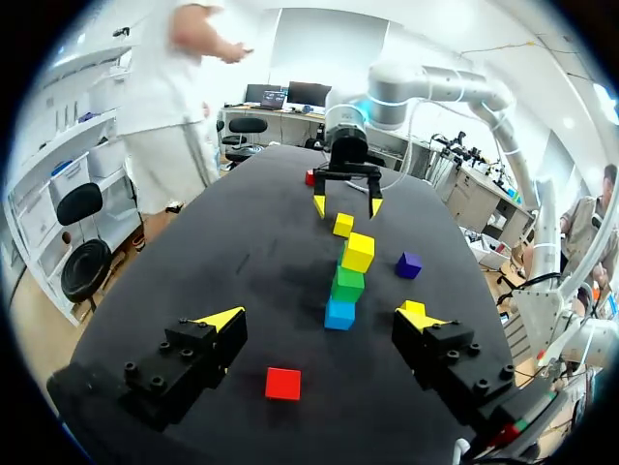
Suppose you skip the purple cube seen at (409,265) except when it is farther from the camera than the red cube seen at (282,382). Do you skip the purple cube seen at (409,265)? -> no
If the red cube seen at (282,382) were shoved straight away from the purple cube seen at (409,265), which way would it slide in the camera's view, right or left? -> left
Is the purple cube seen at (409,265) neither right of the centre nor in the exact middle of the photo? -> no
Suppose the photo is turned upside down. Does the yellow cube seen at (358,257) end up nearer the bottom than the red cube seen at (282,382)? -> yes
